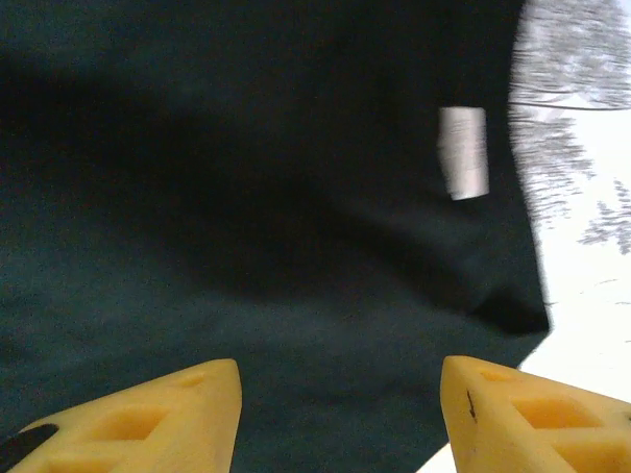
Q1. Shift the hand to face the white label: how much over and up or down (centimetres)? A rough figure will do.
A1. 5 cm to the right and 3 cm up.

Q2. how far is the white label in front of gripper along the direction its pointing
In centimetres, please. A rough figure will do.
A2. 9 cm.

